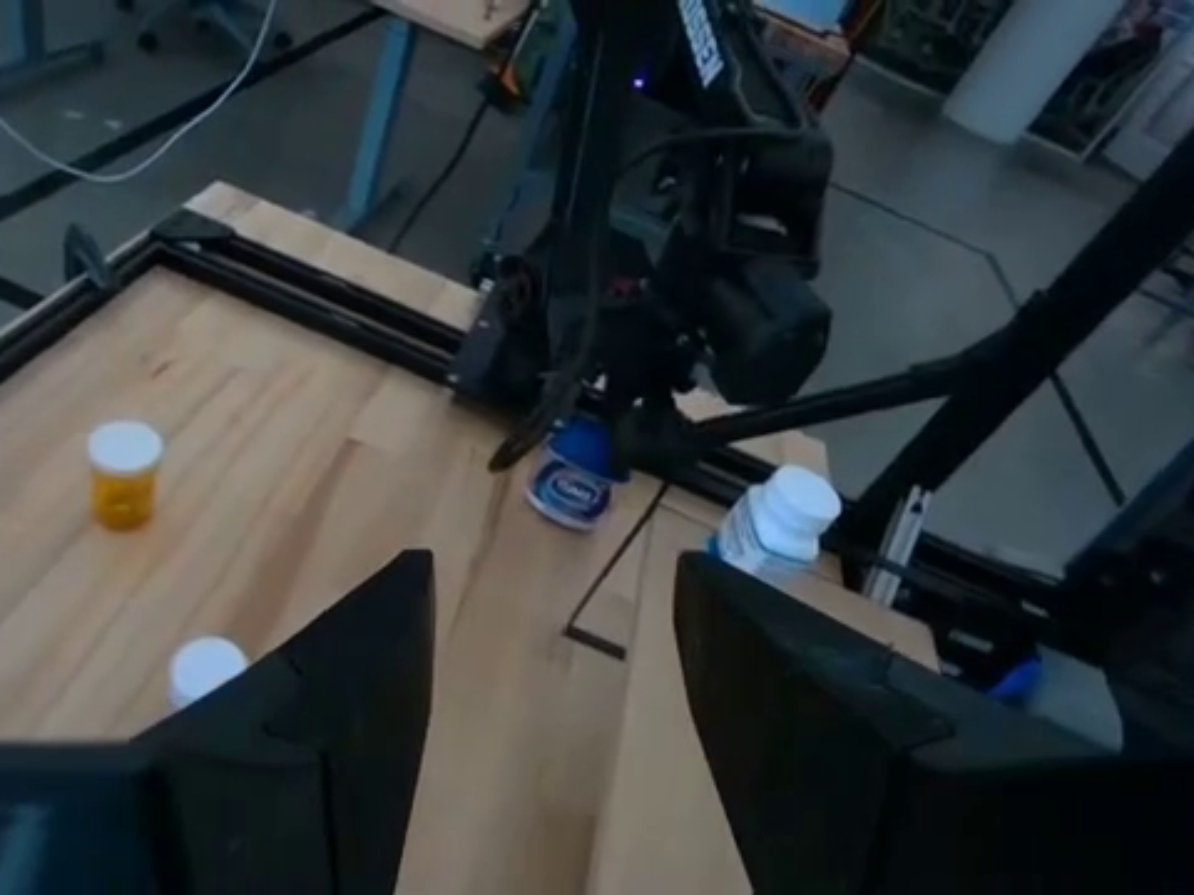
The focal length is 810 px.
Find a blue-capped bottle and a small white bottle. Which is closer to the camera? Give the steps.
Blue-capped bottle: pixel (570, 486), depth ≈ 66.6 cm
Small white bottle: pixel (779, 518), depth ≈ 43.9 cm
Compare the depths: 43.9 < 66.6
Answer: small white bottle
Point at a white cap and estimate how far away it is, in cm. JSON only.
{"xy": [212, 660], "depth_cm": 43.0}
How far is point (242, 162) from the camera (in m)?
2.910
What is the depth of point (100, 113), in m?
2.867
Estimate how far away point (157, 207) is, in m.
2.544
